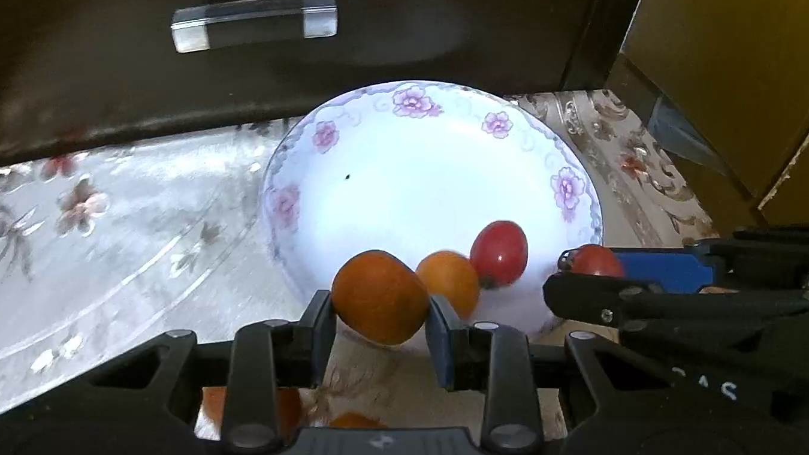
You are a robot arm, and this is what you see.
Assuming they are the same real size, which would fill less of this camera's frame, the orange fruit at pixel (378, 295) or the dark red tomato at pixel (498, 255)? The dark red tomato
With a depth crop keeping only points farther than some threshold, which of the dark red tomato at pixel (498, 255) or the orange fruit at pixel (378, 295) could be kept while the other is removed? The dark red tomato
